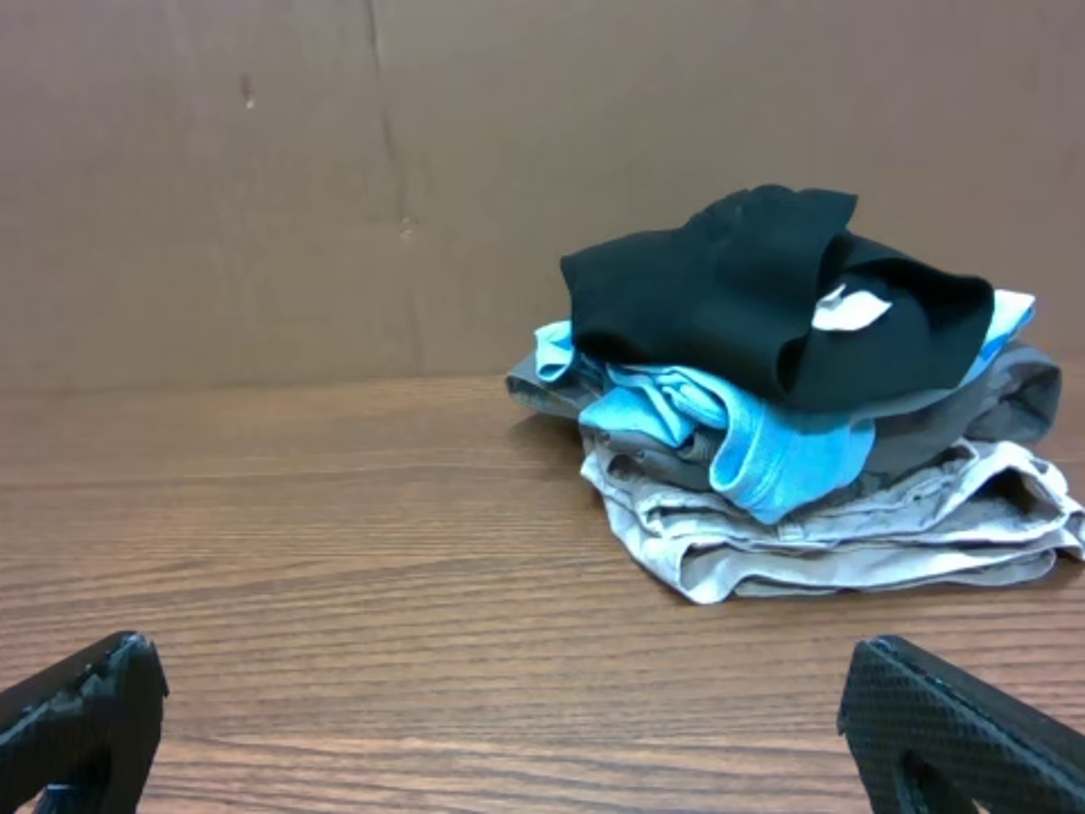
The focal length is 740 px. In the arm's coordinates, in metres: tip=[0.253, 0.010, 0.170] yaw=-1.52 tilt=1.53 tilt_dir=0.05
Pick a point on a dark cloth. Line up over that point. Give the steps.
Dark cloth: at (692, 295)
Spot straight below the gripper: below the picture
Error right in the picture ≈ 0.093 m
Error up in the picture ≈ 0.298 m
Picture right, in the arm's axes = (cos(yaw), sin(yaw)) = (cos(-1.52), sin(-1.52)) = (0.051, -0.999)
Picture up, in the arm's axes = (-sin(yaw), cos(yaw)) = (0.999, 0.051)
Move = error right × picture right + error up × picture up = 0.093 × (0.051, -0.999) + 0.298 × (0.999, 0.051) = (0.302, -0.078) m
Target = tip + move = (0.253, 0.010) + (0.302, -0.078) = (0.555, -0.068) m
Distance to move = √(0.302² + (-0.078)²) = 0.312 m
Lined up before the move (within 0.02 m)? 0.312 ≥ 0.02, so no
